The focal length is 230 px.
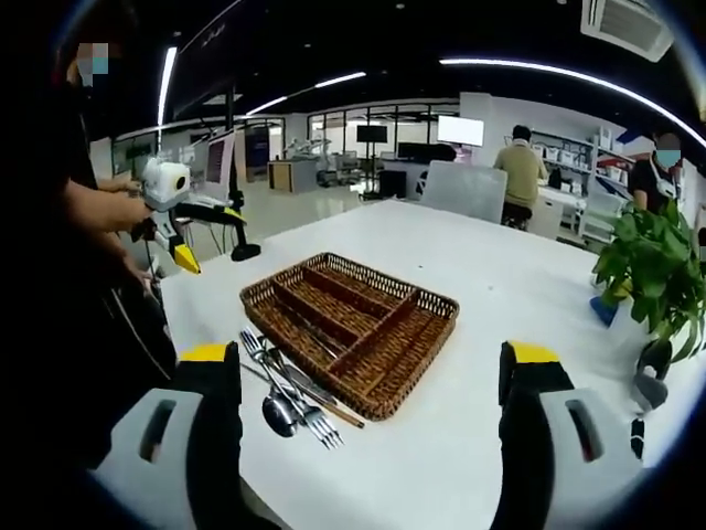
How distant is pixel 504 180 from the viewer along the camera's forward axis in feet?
3.18

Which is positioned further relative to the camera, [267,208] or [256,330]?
[267,208]

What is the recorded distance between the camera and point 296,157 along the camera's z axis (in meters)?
5.35

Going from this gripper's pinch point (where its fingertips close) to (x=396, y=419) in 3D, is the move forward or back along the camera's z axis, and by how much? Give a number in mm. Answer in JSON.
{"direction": "forward", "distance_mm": 112}

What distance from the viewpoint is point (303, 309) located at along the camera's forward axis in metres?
0.41

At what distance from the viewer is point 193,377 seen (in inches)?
2.43

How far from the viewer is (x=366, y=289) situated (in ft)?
1.66

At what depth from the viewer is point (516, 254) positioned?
0.68 m

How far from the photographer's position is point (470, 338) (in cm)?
36.7

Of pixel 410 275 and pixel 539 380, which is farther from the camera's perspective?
pixel 410 275

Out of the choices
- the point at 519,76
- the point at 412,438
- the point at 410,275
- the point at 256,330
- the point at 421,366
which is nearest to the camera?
the point at 412,438

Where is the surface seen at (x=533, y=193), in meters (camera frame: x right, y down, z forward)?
(1.606, -0.505, 1.785)

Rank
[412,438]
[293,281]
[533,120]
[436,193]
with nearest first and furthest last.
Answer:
[412,438] → [293,281] → [436,193] → [533,120]

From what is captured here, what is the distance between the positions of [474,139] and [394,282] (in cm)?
294.6

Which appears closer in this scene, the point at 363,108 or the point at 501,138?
the point at 501,138

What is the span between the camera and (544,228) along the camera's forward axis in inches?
83.97

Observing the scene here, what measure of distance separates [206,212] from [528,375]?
0.45 m

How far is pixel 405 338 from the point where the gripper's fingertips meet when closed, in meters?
0.27

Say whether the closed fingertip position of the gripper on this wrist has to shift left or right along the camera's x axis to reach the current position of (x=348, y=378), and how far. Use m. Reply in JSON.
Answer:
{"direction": "left", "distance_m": 0.038}

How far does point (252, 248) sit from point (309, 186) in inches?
195.56

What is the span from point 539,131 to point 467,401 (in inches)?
218.24

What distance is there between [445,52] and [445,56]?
0.474ft

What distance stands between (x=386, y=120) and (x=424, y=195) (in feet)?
17.61

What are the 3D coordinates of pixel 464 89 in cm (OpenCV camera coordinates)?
(229.4, -363.5, 417.7)

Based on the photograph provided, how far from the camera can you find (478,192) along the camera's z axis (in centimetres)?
105.9

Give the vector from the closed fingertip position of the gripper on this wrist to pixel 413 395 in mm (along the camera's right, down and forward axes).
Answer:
(54, 154, 145)

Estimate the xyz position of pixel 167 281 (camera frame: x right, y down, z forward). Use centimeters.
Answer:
(-58.8, 10.3, 49.5)
